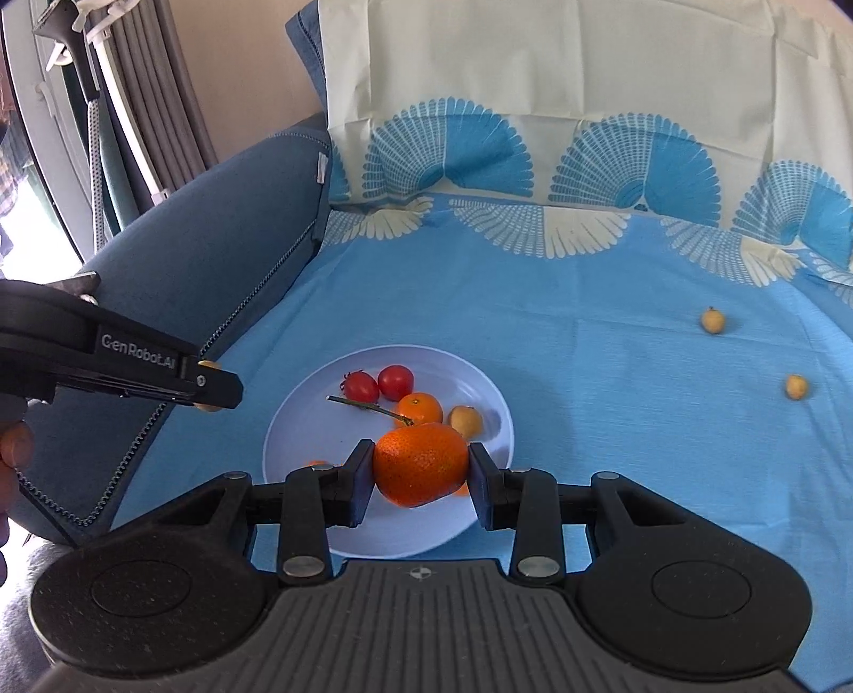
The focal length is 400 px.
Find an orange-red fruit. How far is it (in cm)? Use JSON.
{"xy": [419, 462], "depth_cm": 12.3}
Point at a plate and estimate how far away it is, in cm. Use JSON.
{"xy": [309, 427], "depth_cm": 33.0}
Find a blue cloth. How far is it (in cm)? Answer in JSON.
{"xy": [600, 357], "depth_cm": 35.5}
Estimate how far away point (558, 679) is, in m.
0.034
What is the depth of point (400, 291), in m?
0.462
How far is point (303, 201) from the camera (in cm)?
54.0
